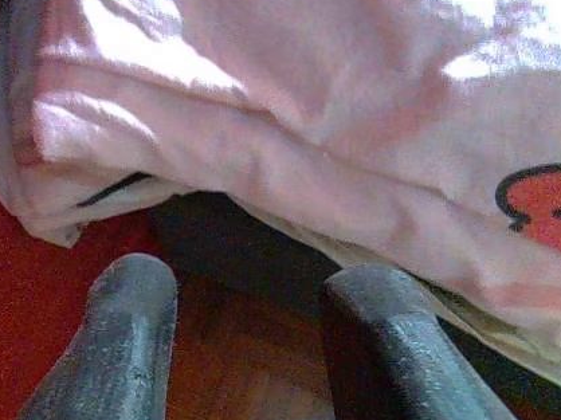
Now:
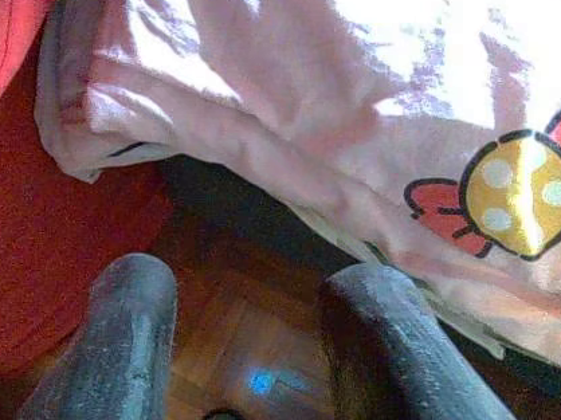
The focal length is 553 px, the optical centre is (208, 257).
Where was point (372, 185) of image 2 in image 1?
[447, 191]
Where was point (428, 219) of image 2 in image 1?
[538, 228]
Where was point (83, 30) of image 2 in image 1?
[34, 46]
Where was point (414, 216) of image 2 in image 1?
[515, 228]
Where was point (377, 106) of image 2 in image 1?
[447, 69]
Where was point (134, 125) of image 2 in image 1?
[103, 146]
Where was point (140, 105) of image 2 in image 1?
[106, 115]
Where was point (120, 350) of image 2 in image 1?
on the gripper
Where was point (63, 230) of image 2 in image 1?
[40, 307]
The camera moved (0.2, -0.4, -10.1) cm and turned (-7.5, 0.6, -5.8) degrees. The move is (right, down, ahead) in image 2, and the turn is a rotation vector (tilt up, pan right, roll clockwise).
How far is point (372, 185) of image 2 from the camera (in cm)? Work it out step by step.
Match in image 1: (447, 191)
Lens distortion: small
With the camera's turn undone = (447, 191) rotated by (7.5, -0.6, 5.8) degrees = (454, 142)
Shift in x = 454 - 372 = 82 px
Pixels from centre = 454 - 208 = 246 px
Depth = (focal length * move right - pixels from centre * move ahead) / shift = (553 * 0.2 - 246 * (-10.1)) / 82 = (110.6 - (-2484.6)) / 82 = 2595.2 / 82 = 31.6 cm
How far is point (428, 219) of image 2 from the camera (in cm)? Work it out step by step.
Match in image 1: (538, 228)
Lens distortion: small
With the camera's turn undone = (538, 228) rotated by (7.5, -0.6, 5.8) degrees = (539, 189)
Shift in x = 539 - 428 = 111 px
Pixels from centre = 539 - 208 = 331 px
Depth = (focal length * move right - pixels from centre * move ahead) / shift = (553 * 0.2 - 331 * (-10.1)) / 111 = (110.6 - (-3343.1)) / 111 = 3453.7 / 111 = 31.1 cm
